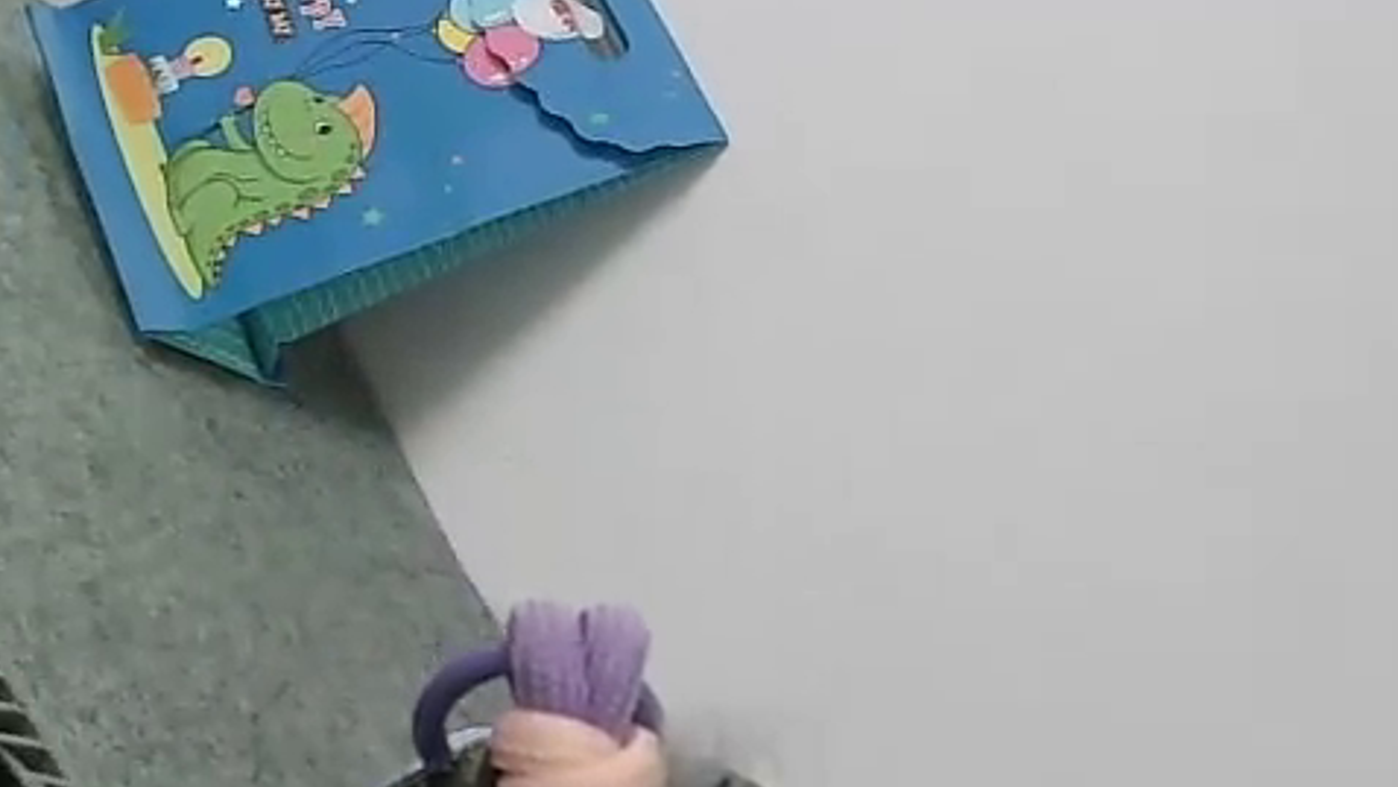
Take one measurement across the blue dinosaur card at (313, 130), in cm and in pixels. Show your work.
True size ≈ 26.7 cm
Edges: (90, 212), (653, 6)
Size in the image = √((653 - 90)² + (212 - 6)²) = 600 px
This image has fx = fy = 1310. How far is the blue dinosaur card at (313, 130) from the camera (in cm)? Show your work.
Distance from the camera = focal length · true size / size in the image = 1310 · 26.7 / 600 = 58.3 cm
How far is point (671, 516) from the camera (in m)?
0.593
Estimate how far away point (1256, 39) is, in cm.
49.1
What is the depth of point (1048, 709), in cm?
50.6
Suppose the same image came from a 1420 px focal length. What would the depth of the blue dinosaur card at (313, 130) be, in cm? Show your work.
Distance from the camera = focal length · true size / size in the image = 1420 · 26.7 / 600 = 63.2 cm
